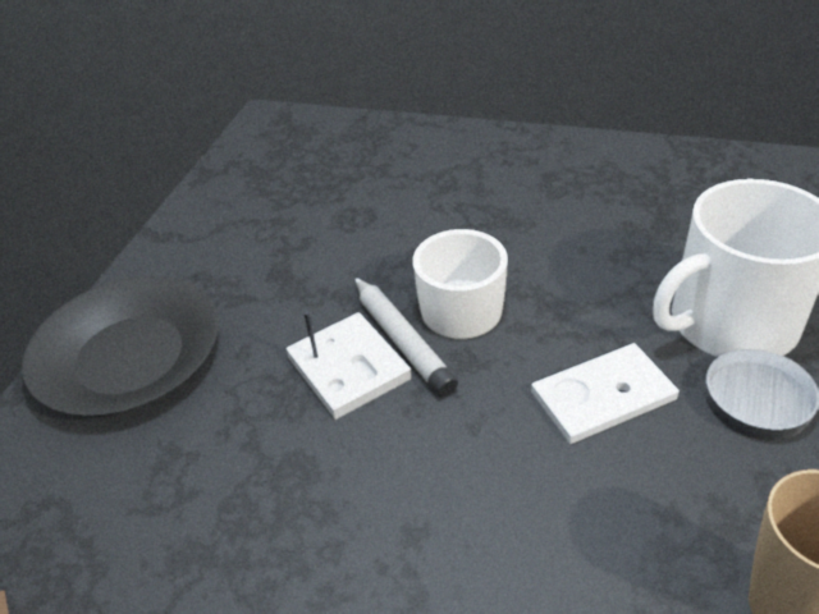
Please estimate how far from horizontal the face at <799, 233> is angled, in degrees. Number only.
90
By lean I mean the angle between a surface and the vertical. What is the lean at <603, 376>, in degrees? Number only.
90
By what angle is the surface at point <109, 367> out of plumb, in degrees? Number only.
90
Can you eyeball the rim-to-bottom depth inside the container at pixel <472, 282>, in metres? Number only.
0.046
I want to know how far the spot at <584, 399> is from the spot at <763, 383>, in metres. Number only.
0.123
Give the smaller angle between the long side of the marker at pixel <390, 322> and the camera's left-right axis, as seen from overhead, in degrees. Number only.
60
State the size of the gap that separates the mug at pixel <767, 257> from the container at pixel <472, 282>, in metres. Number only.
0.105
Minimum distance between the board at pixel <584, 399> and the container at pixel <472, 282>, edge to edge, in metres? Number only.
0.065
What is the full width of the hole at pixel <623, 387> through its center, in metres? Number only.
0.011
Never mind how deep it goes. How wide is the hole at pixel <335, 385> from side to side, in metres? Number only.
0.013
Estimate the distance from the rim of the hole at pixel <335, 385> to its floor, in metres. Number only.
0.006
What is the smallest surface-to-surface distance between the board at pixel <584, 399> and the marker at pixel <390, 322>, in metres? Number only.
0.051
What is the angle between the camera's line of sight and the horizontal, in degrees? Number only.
43
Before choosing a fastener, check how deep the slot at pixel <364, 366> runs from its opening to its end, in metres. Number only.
0.008
